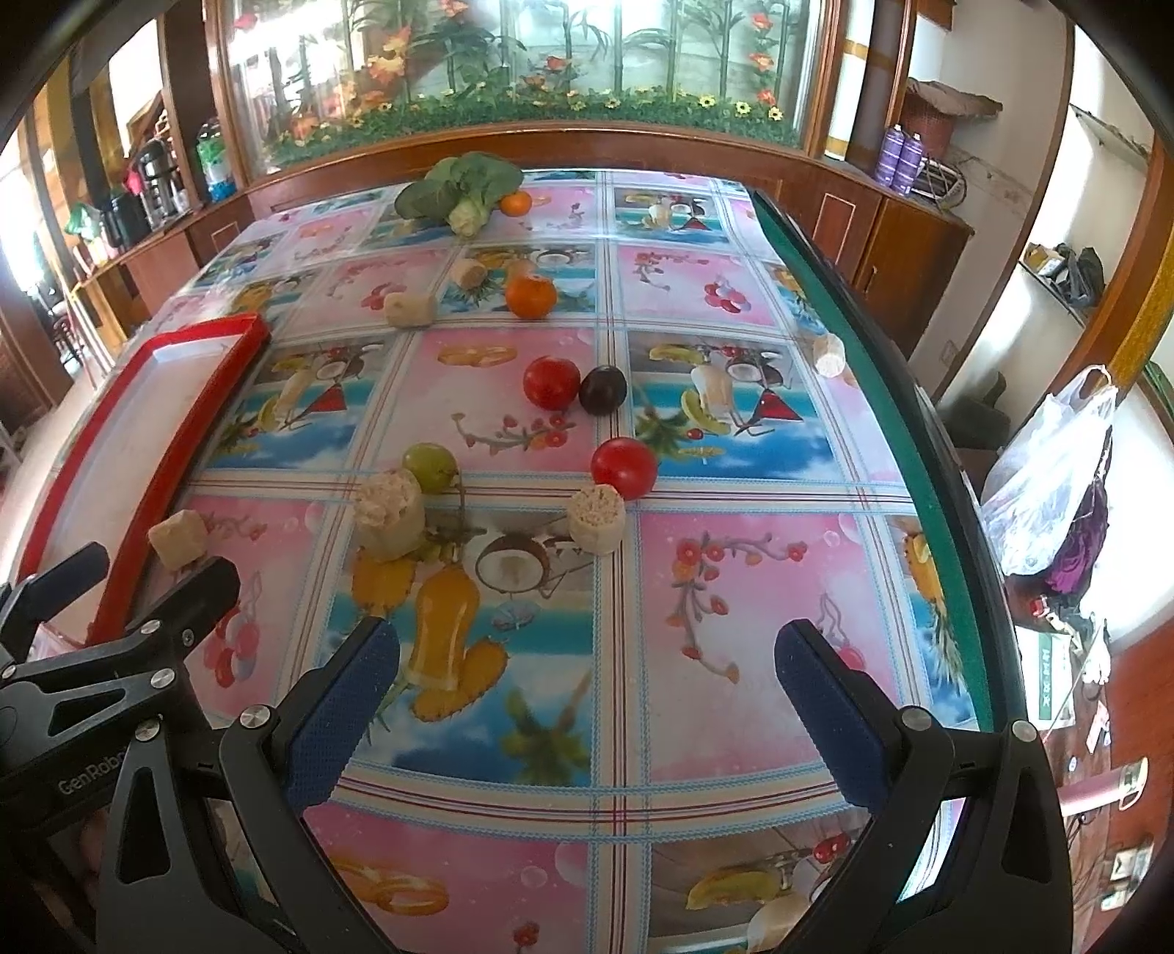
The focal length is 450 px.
1. In the camera's image, would moving the green fruit at x=434, y=468 straight to the left head it toward the red tomato at x=621, y=461?
no
2. To pass between the red tomato at x=621, y=461 and the green fruit at x=434, y=468 without going around either, which side of the red tomato at x=621, y=461 should the fingers skim past, right or left?
left
3. A curtain is raised over the photo from its bottom edge. Which of the red tomato at x=621, y=461 or the orange fruit at x=532, y=296 gets covered first?
the red tomato
